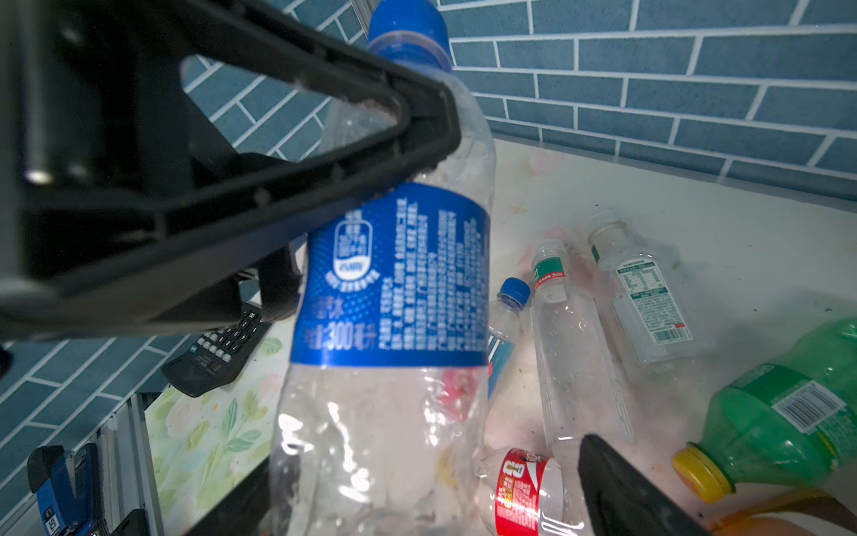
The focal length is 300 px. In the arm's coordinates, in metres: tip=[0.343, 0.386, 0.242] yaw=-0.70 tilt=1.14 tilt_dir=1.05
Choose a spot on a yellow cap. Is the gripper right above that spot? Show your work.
Yellow cap: pixel (700, 473)
Where the gripper would land: (513, 492)
Offset right in the picture ≈ 0.123 m
Offset up in the picture ≈ 0.007 m
Picture right, in the arm's axes = (cos(yaw), sin(yaw)) = (cos(-0.70), sin(-0.70)) = (0.765, -0.644)
Picture up, in the arm's axes = (-sin(yaw), cos(yaw)) = (0.644, 0.765)
Move = offset right · picture right + offset up · picture up = 0.123 · (0.765, -0.644) + 0.007 · (0.644, 0.765) = (0.099, -0.074) m
New position = tip + move = (0.343, 0.386) + (0.099, -0.074) = (0.442, 0.312) m
Length of the move = √(0.099² + (-0.074)²) = 0.124 m
Lined up (within 0.02 m)? 0.124 ≥ 0.02, so no
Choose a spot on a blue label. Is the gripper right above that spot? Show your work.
Blue label: pixel (394, 307)
Where the gripper would land: (513, 492)
Offset right in the picture ≈ 0.009 m (measured in the arm's xy plane; from this camera angle, the point appears left of the landing spot)
Offset up in the picture ≈ 0.018 m
Picture right, in the arm's axes = (cos(yaw), sin(yaw)) = (cos(-0.70), sin(-0.70)) = (0.765, -0.644)
Picture up, in the arm's axes = (-sin(yaw), cos(yaw)) = (0.644, 0.765)
Move = offset right · picture right + offset up · picture up = 0.009 · (0.765, -0.644) + 0.018 · (0.644, 0.765) = (0.018, 0.008) m
New position = tip + move = (0.343, 0.386) + (0.018, 0.008) = (0.361, 0.394) m
Length of the move = √(0.018² + 0.008²) = 0.01970 m
Lined up (within 0.02 m)? 0.01970 < 0.02, so yes
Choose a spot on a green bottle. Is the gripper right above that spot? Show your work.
Green bottle: pixel (781, 421)
Where the gripper would land: (513, 492)
Offset right in the picture ≈ 0.172 m
Offset up in the picture ≈ 0.030 m
Picture right, in the arm's axes = (cos(yaw), sin(yaw)) = (cos(-0.70), sin(-0.70)) = (0.765, -0.644)
Picture up, in the arm's axes = (-sin(yaw), cos(yaw)) = (0.644, 0.765)
Move = offset right · picture right + offset up · picture up = 0.172 · (0.765, -0.644) + 0.030 · (0.644, 0.765) = (0.151, -0.088) m
New position = tip + move = (0.343, 0.386) + (0.151, -0.088) = (0.494, 0.298) m
Length of the move = √(0.151² + (-0.088)²) = 0.175 m
Lined up (within 0.02 m)? 0.175 ≥ 0.02, so no
